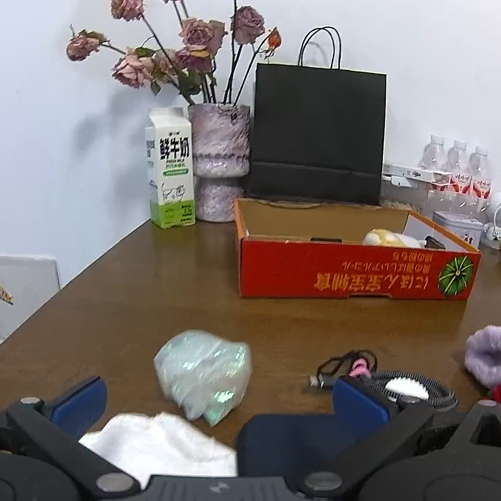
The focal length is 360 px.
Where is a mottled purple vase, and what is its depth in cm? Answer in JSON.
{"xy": [220, 127], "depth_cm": 62.0}
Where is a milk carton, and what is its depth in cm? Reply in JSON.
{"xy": [167, 134], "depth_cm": 60.8}
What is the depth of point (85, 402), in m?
0.12
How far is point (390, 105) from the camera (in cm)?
63.9
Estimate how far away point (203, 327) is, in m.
0.36
